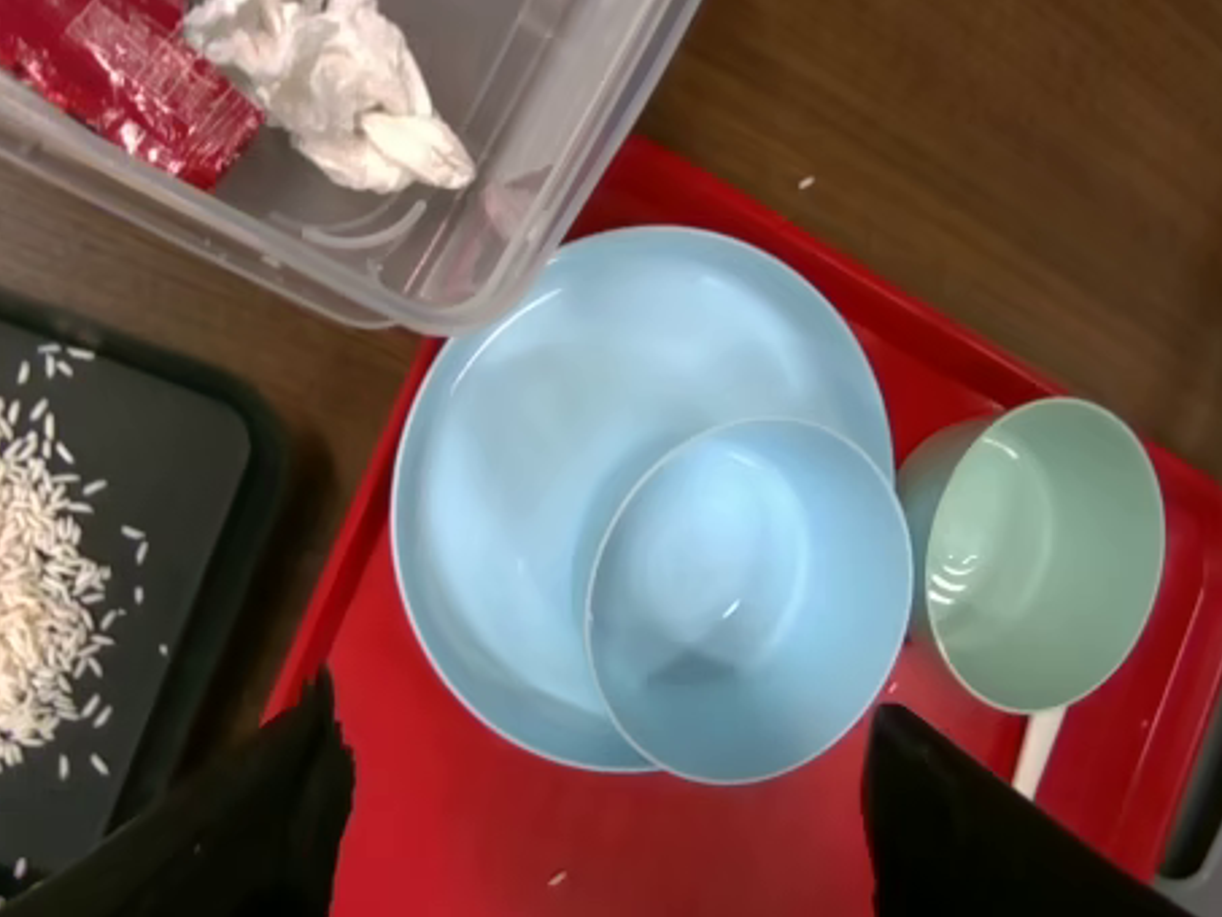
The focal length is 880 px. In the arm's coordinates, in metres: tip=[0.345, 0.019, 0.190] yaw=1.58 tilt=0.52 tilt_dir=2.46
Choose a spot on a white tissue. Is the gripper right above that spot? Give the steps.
White tissue: pixel (338, 49)
Where the gripper would land: (393, 513)
Offset right in the image ≈ -0.018 m
Offset up in the image ≈ 0.126 m
Image right, in the arm's axes = (cos(yaw), sin(yaw)) = (cos(1.58), sin(1.58)) = (-0.009, 1.000)
Image up, in the arm's axes = (-sin(yaw), cos(yaw)) = (-1.000, -0.009)
Move = offset right · image right + offset up · image up = -0.018 · (-0.009, 1.000) + 0.126 · (-1.000, -0.009) = (-0.126, -0.019) m
Goal = tip + move = (0.345, 0.019) + (-0.126, -0.019) = (0.219, 0.000) m
Distance to move = √((-0.126)² + (-0.019)²) = 0.127 m
Lined up (within 0.02 m)? 0.127 ≥ 0.02, so no
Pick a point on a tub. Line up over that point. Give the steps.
Tub: pixel (548, 152)
Where the gripper would land: (393, 513)
Offset right in the image ≈ 0.030 m
Offset up in the image ≈ 0.096 m
Image right, in the arm's axes = (cos(yaw), sin(yaw)) = (cos(1.58), sin(1.58)) = (-0.009, 1.000)
Image up, in the arm's axes = (-sin(yaw), cos(yaw)) = (-1.000, -0.009)
Move = offset right · image right + offset up · image up = 0.030 · (-0.009, 1.000) + 0.096 · (-1.000, -0.009) = (-0.096, 0.029) m
Goal = tip + move = (0.345, 0.019) + (-0.096, 0.029) = (0.249, 0.048) m
Distance to move = √((-0.096)² + 0.029²) = 0.100 m
Lined up already (within 0.02 m)? 0.100 ≥ 0.02, so no
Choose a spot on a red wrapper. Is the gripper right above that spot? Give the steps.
Red wrapper: pixel (39, 17)
Where the gripper would land: (393, 513)
Offset right in the image ≈ -0.089 m
Offset up in the image ≈ 0.131 m
Image right, in the arm's axes = (cos(yaw), sin(yaw)) = (cos(1.58), sin(1.58)) = (-0.009, 1.000)
Image up, in the arm's axes = (-sin(yaw), cos(yaw)) = (-1.000, -0.009)
Move = offset right · image right + offset up · image up = -0.089 · (-0.009, 1.000) + 0.131 · (-1.000, -0.009) = (-0.130, -0.090) m
Goal = tip + move = (0.345, 0.019) + (-0.130, -0.090) = (0.215, -0.071) m
Distance to move = √((-0.130)² + (-0.090)²) = 0.158 m
Lined up (within 0.02 m)? 0.158 ≥ 0.02, so no
